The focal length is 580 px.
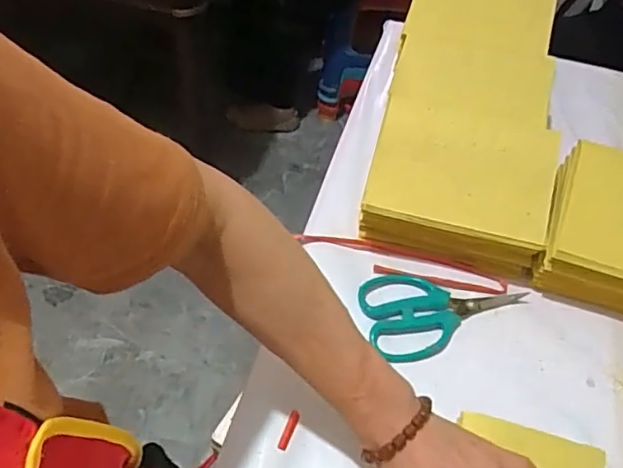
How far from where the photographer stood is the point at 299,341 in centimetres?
37.1

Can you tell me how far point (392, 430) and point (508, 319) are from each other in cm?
20.0

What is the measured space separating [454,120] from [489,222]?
4.10 inches

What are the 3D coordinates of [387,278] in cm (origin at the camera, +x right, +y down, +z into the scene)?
(7.2, 4.3, 54.9)

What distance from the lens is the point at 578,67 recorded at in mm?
782

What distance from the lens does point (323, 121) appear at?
1978 mm

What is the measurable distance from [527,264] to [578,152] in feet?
0.372

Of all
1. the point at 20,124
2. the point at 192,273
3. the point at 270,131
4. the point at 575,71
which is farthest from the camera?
the point at 270,131

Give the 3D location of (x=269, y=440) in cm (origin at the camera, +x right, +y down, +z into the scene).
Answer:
(-3.3, 16.1, 45.0)

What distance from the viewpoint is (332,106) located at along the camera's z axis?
2024mm

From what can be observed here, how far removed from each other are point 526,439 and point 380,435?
12.2 cm

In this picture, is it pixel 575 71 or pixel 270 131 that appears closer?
pixel 575 71

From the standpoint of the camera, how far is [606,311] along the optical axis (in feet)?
1.772

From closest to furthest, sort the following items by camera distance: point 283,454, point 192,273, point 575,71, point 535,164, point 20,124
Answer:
1. point 20,124
2. point 192,273
3. point 283,454
4. point 535,164
5. point 575,71

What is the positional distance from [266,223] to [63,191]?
147 mm

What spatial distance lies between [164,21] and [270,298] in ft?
5.504

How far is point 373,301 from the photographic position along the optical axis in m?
0.534

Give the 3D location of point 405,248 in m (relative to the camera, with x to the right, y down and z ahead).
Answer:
(0.092, 0.014, 0.568)

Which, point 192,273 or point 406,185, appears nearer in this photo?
point 192,273

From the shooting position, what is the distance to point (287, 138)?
197.3cm

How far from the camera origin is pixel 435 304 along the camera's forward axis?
534 mm

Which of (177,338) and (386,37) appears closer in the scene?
(386,37)

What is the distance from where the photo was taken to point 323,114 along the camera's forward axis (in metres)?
2.054
